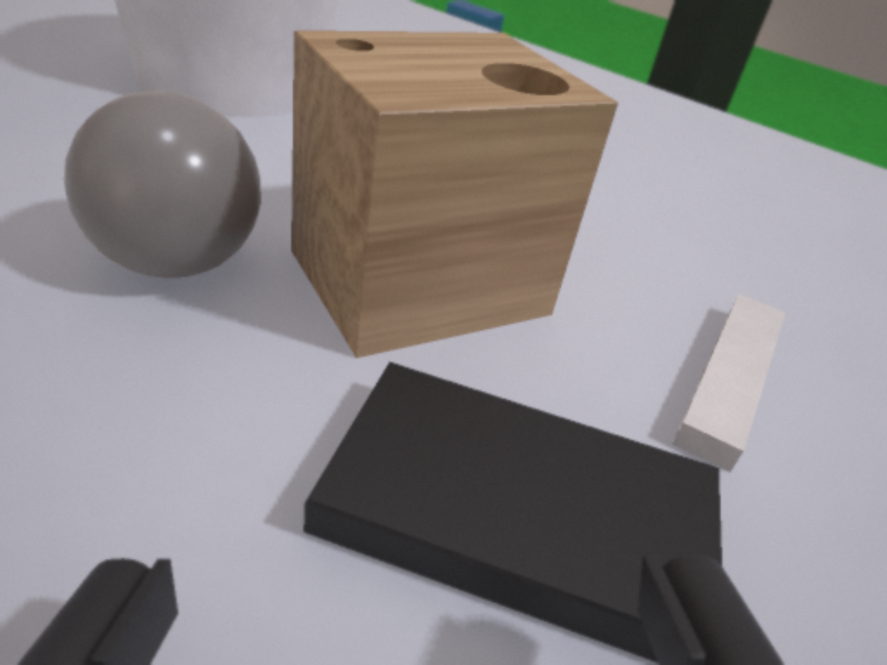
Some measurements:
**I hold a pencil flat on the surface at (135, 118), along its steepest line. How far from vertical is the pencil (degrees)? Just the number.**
67

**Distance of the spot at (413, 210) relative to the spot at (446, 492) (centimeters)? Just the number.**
7.4

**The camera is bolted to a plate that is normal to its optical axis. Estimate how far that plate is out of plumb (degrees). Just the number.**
38

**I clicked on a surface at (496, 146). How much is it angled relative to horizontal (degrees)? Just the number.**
90

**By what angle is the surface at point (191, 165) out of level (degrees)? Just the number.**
51

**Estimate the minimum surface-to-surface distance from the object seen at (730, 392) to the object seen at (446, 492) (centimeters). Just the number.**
1.4

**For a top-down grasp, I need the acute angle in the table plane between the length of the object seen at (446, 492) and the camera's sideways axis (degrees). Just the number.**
17

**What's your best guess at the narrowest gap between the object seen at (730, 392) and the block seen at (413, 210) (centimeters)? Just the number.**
5.3

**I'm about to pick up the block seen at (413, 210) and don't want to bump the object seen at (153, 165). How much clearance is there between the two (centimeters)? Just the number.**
1.1

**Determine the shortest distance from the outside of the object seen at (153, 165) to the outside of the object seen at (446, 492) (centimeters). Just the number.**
6.4

